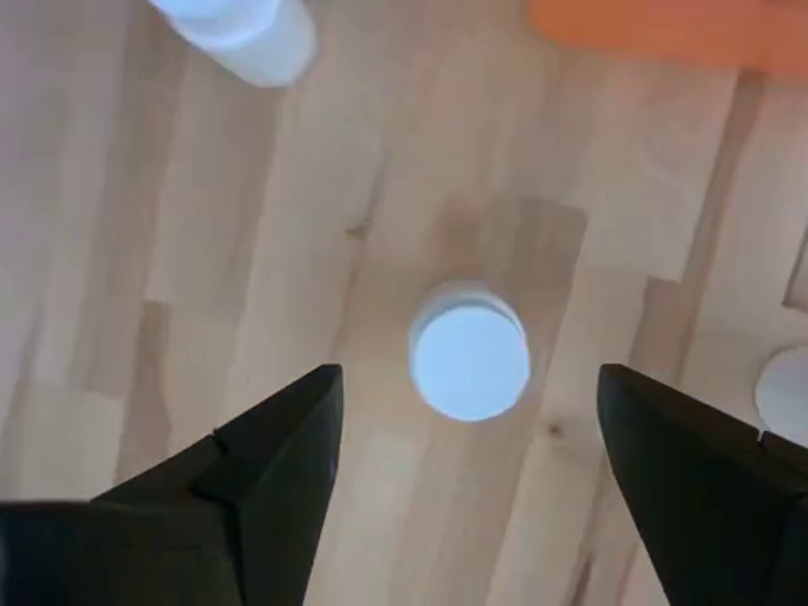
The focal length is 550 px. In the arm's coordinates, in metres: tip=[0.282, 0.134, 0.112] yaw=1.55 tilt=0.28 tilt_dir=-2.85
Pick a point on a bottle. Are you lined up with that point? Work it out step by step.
Bottle: pixel (253, 32)
Spot straight below the gripper: (482, 343)
Offset right in the image ≈ -0.074 m
Offset up in the image ≈ 0.098 m
Image right, in the arm's axes = (cos(yaw), sin(yaw)) = (cos(1.55), sin(1.55)) = (0.021, 1.000)
Image up, in the arm's axes = (-sin(yaw), cos(yaw)) = (-1.000, 0.021)
Move = offset right × image right + offset up × image up = -0.074 × (0.021, 1.000) + 0.098 × (-1.000, 0.021) = (-0.100, -0.072) m
New position = tip + move = (0.282, 0.134) + (-0.100, -0.072) = (0.182, 0.062) m
Distance to move = √((-0.100)² + (-0.072)²) = 0.123 m
Lined up (within 0.02 m)? 0.123 ≥ 0.02, so no
